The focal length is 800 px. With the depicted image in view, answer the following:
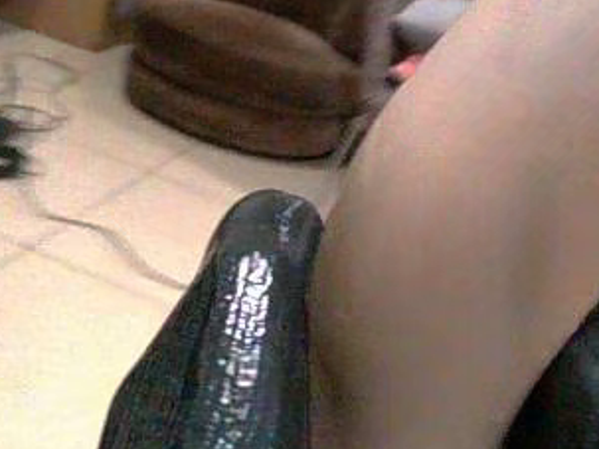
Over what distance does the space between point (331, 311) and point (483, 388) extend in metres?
0.014

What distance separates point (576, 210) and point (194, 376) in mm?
31

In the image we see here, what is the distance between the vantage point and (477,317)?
0.206ft

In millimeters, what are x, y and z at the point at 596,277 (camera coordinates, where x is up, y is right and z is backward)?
(-4, 23, -62)

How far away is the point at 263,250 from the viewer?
7.3 centimetres

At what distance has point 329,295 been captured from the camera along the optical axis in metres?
0.070

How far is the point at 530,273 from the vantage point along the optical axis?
6.1cm

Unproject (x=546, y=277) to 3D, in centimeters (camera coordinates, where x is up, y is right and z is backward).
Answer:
(-0.4, 1.9, -6.1)

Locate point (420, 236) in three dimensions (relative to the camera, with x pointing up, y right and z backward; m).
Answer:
(-0.001, 0.009, -0.062)

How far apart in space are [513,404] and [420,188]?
20 mm

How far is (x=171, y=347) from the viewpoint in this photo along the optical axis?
6.5 centimetres

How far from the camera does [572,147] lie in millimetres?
58

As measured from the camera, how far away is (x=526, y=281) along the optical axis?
61mm

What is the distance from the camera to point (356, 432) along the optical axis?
0.071m

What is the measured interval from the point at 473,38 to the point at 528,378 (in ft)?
0.091

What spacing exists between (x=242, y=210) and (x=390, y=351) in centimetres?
2.6

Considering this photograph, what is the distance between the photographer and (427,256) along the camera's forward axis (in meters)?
0.062
